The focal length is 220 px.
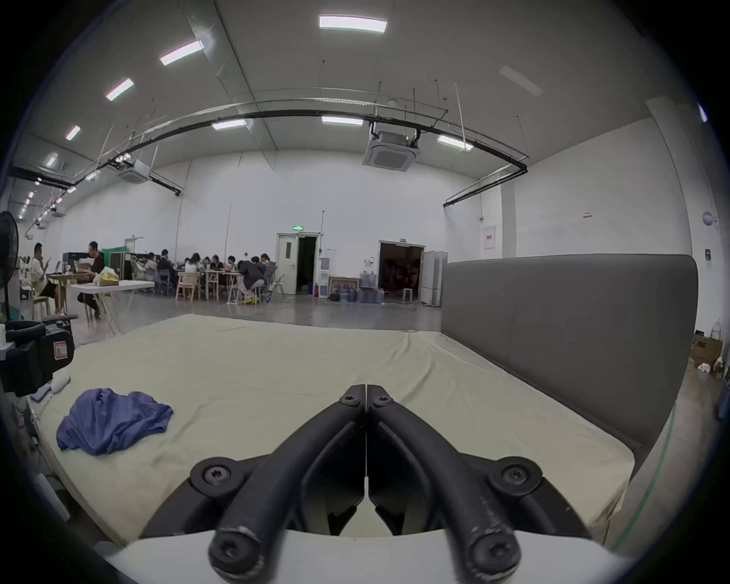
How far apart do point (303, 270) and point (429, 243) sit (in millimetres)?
4597

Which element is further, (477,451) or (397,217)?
(397,217)

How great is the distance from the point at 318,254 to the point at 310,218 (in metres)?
1.282

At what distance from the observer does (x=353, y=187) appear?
22.754 feet

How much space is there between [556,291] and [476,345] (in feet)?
1.835

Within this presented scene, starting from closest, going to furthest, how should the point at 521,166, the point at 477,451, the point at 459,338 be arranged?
the point at 477,451, the point at 459,338, the point at 521,166

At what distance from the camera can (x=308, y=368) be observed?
79.0 centimetres

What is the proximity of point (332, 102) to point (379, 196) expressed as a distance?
3622mm

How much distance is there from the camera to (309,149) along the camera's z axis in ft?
21.557

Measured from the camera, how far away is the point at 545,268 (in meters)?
0.618

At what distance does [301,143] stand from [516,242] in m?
8.463

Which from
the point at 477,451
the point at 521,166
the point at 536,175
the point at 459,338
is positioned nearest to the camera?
the point at 477,451

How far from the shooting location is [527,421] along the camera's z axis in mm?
430

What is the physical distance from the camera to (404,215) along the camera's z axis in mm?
7269

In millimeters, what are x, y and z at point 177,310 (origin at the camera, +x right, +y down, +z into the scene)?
(-3679, 352, 3194)

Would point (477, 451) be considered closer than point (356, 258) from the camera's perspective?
Yes

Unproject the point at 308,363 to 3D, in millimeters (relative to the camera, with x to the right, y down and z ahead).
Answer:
(-233, 294, 843)

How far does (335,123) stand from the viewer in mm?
5107

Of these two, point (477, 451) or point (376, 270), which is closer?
point (477, 451)

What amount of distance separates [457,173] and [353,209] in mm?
4635

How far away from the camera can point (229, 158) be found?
6.107m

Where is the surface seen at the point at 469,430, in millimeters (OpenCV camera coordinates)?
(271, 360, 443)

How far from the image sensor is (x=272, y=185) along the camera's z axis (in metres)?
6.518
